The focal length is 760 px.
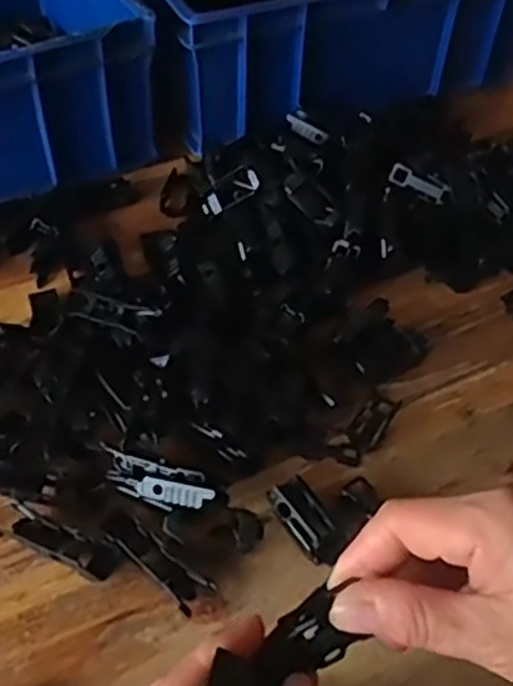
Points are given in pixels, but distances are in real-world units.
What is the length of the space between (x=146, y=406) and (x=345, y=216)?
0.616 feet

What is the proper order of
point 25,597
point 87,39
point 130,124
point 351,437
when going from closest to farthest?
point 25,597 < point 351,437 < point 87,39 < point 130,124

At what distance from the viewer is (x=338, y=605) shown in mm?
278

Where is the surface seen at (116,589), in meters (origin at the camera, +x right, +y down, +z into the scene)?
(-0.071, 0.125, 0.392)

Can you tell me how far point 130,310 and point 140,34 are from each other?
8.41 inches

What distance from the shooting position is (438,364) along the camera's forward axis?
494mm

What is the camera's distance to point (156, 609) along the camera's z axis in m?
0.385

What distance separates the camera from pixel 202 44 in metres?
0.542

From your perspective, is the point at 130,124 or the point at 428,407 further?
the point at 130,124

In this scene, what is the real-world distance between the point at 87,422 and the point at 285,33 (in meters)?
0.327

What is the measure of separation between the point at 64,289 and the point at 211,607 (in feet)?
0.786

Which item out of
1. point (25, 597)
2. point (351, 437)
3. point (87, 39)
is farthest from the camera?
point (87, 39)

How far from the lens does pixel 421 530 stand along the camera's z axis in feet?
0.890

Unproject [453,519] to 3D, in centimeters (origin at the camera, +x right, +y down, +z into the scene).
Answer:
(6.8, 6.1, 26.5)

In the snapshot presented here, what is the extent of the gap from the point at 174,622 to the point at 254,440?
0.103m

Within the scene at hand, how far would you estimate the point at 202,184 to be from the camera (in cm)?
56.1

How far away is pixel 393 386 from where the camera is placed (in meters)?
0.477

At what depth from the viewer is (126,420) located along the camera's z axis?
0.438 metres

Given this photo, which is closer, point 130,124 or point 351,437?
point 351,437

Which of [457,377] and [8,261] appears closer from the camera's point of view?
[457,377]

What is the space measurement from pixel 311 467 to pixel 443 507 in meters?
0.175

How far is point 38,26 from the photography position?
675 millimetres

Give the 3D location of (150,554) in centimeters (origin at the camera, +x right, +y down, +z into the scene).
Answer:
(-5.4, 10.8, 39.3)
